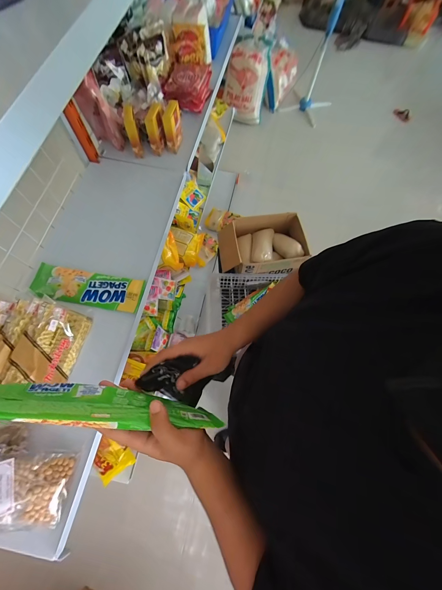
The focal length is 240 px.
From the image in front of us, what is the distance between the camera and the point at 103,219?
74.9 centimetres

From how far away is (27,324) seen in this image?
0.45 metres

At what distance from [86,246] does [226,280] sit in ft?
1.70

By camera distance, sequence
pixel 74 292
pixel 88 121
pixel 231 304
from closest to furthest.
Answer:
pixel 74 292
pixel 88 121
pixel 231 304

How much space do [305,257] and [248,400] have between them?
0.63 m

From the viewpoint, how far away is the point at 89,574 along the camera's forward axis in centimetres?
145.6

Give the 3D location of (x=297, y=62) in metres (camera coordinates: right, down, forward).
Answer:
(0.661, -2.017, 2.102)

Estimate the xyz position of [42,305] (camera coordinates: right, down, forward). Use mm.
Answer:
(-338, 19, 459)

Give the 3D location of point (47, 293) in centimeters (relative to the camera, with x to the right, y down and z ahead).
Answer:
(-39.7, -0.4, 55.3)

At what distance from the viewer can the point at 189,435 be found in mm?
278

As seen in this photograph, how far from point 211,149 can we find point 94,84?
0.54m

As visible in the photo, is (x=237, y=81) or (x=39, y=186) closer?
(x=39, y=186)

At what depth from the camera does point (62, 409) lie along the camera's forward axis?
0.24m

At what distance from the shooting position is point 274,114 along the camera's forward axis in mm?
2070

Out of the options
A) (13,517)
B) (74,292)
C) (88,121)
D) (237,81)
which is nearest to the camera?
(13,517)

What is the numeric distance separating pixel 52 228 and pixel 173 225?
0.45 meters

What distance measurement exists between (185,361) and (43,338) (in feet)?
0.95

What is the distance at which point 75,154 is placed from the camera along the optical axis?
0.68 m

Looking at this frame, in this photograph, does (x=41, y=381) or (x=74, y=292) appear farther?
(x=74, y=292)

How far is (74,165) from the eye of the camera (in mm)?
696

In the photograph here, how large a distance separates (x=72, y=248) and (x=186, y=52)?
70.7 cm

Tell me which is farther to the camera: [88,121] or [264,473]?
[88,121]

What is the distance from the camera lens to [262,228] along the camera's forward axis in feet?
3.36
